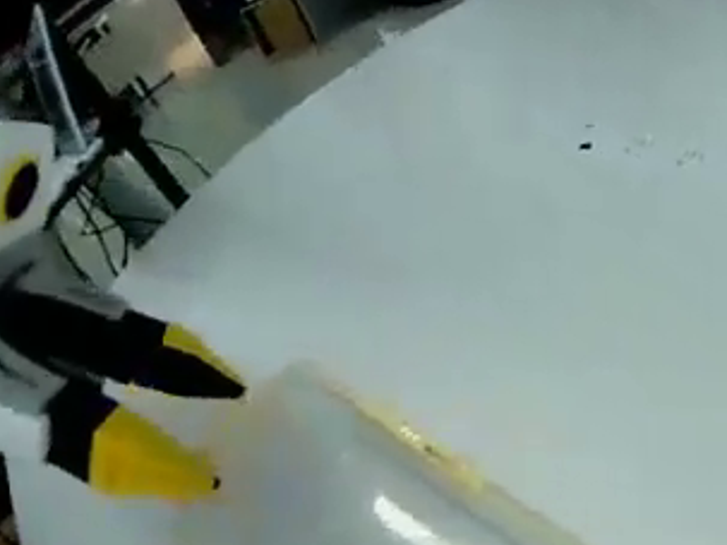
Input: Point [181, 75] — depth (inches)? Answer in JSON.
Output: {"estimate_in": 203.8}
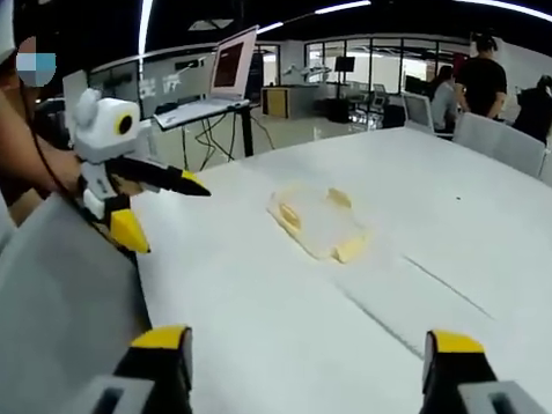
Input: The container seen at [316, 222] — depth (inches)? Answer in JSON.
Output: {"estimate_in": 15.1}
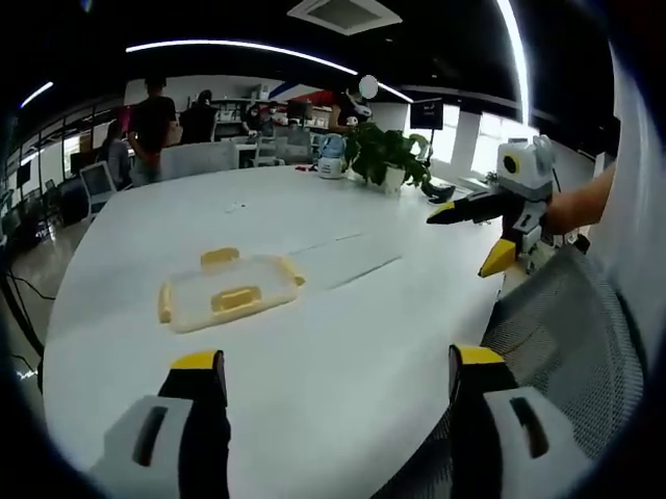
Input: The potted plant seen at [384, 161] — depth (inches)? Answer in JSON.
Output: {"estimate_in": 30.5}
